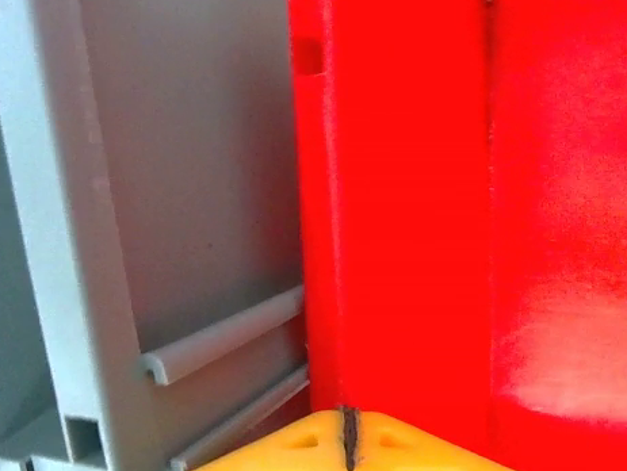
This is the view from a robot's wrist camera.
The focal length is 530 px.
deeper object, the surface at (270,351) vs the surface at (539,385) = The surface at (539,385)
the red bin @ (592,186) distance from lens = 13.1 cm
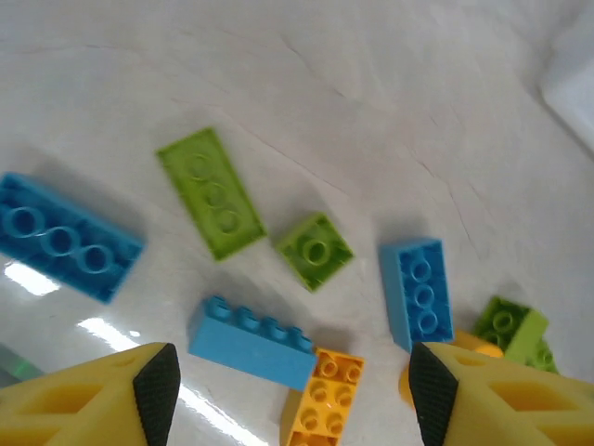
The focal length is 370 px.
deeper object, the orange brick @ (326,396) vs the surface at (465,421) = The orange brick @ (326,396)
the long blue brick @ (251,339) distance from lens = 17.6 cm
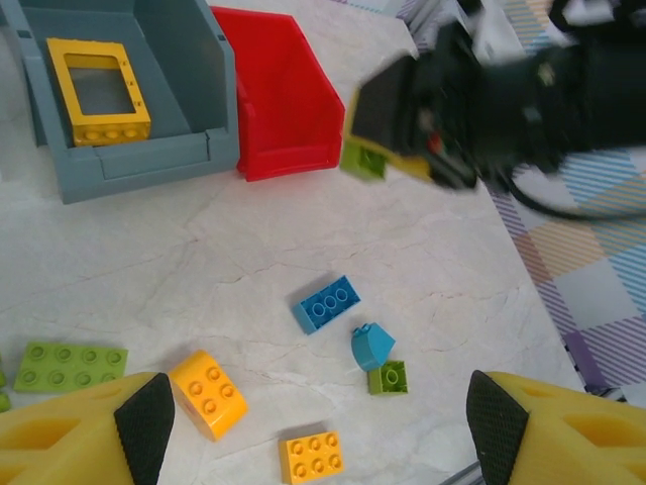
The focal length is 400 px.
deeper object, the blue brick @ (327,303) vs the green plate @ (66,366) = The blue brick
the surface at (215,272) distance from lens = 36.9 cm
